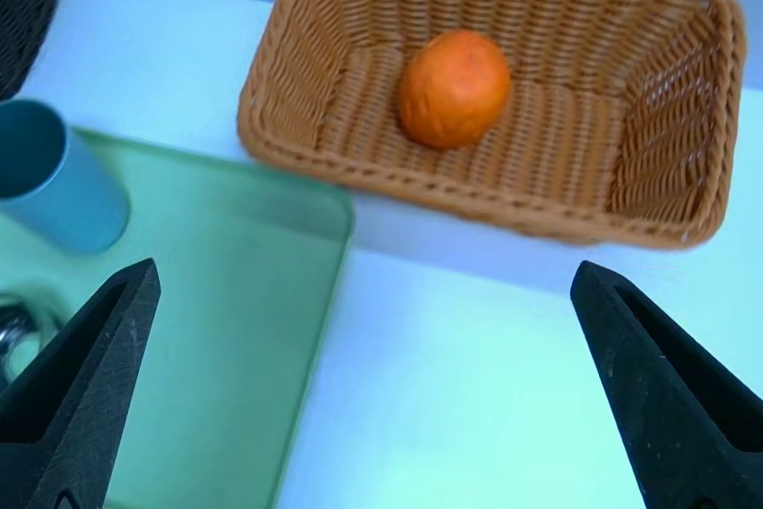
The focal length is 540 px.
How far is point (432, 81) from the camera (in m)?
0.347
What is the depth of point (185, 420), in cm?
37.3
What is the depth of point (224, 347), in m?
0.387
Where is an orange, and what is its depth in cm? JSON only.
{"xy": [453, 87], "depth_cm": 34.5}
